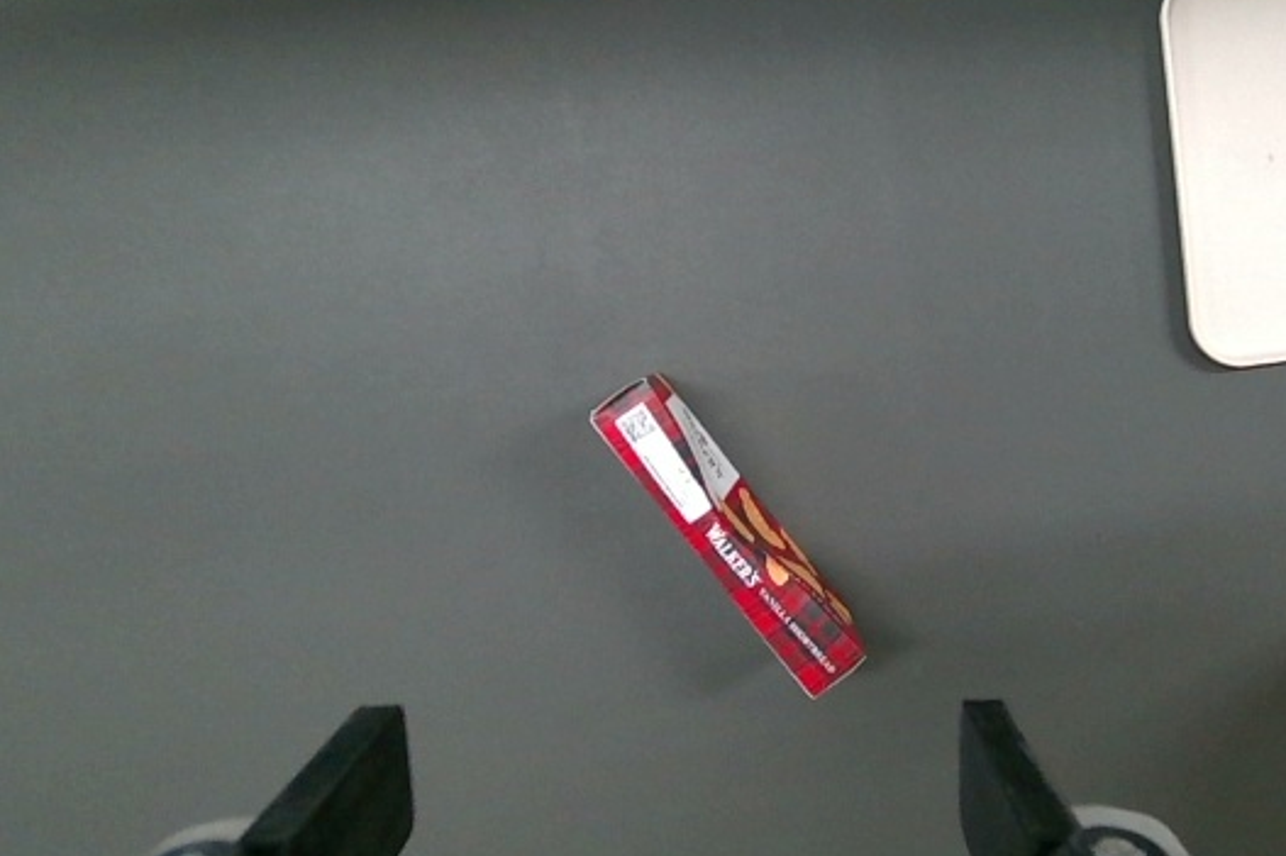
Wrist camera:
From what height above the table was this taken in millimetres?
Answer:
641 mm
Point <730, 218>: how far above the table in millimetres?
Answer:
0 mm
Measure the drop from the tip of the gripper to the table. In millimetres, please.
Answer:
483 mm
